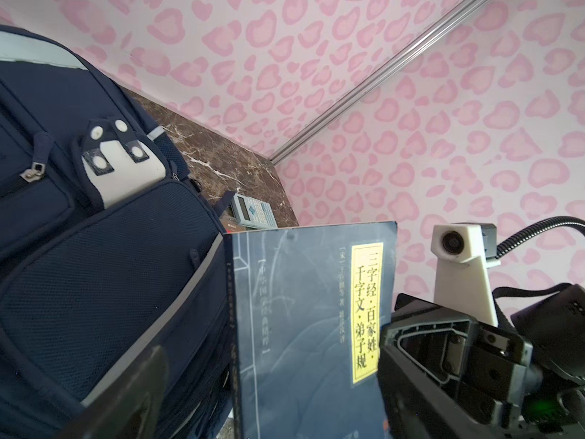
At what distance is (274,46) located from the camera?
1.862ft

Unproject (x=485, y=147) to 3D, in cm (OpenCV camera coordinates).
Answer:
(51.1, -17.9, 70.5)

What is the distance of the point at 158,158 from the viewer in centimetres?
33.1

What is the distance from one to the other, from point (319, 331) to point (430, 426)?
0.283 ft

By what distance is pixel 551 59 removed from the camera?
2.128 feet

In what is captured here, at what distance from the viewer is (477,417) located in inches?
7.83

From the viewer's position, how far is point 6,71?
0.199 meters

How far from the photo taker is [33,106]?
207 millimetres

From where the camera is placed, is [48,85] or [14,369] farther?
[48,85]

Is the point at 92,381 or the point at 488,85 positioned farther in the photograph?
the point at 488,85

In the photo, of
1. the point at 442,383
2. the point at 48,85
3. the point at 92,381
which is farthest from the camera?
the point at 48,85

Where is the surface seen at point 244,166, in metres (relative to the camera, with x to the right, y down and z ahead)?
(-0.144, -0.146, 0.709)

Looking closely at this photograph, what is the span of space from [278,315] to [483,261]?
19.2 cm

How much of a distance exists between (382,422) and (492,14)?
37.13 inches

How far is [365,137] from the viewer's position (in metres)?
0.846

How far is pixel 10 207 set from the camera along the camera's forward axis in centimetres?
16.6

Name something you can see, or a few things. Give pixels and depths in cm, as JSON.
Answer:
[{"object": "large navy-blue fabric backpack", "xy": [88, 288], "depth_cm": 18.6}]

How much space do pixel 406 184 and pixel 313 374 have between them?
2.456 ft
